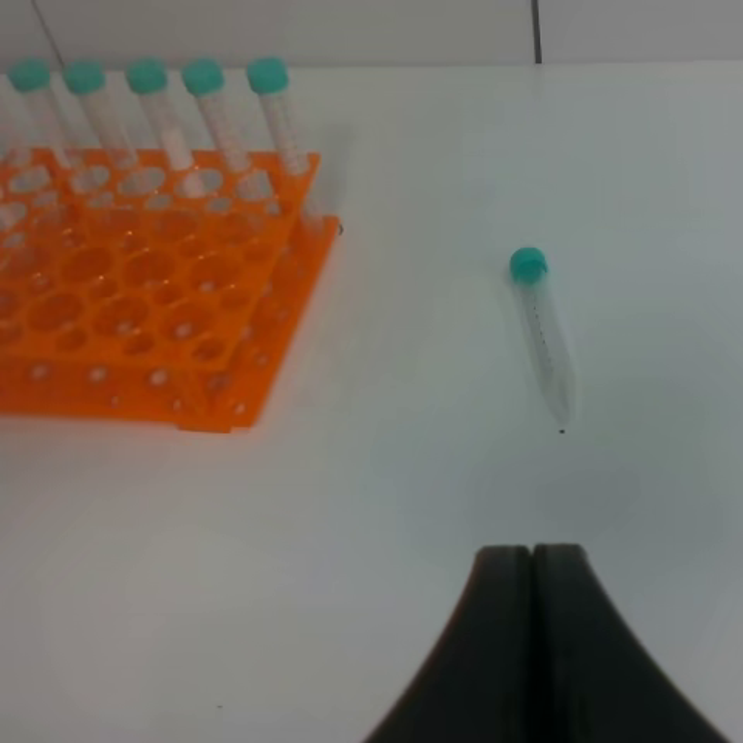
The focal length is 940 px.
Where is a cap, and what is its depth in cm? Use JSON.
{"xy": [267, 73], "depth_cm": 50.6}
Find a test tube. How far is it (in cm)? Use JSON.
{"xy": [146, 76], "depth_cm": 54.3}
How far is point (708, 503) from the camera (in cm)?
44.0
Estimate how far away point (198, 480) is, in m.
0.472
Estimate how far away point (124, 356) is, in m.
0.466
